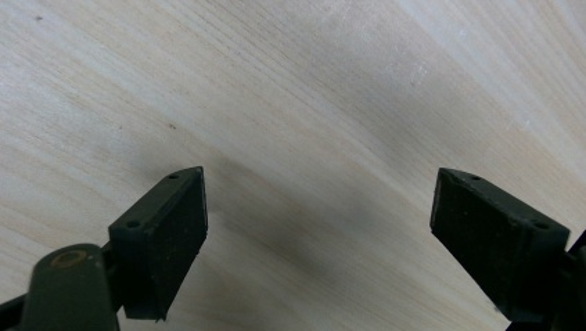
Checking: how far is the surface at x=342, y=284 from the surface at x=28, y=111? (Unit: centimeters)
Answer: 13.3 centimeters
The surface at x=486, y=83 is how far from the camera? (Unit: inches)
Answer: 4.8 inches
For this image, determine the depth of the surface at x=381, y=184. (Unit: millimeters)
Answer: 125 millimeters
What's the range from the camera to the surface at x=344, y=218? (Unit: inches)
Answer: 4.9 inches
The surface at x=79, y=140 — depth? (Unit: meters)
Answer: 0.101 meters
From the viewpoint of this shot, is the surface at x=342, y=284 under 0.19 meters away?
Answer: yes
